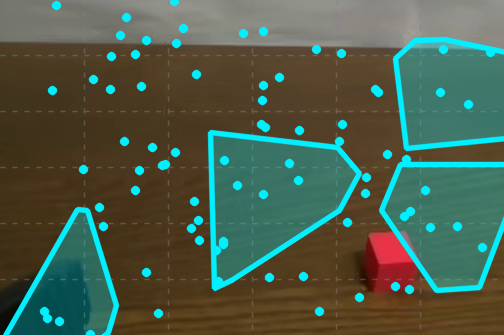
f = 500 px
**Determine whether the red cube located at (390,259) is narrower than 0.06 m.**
Yep.

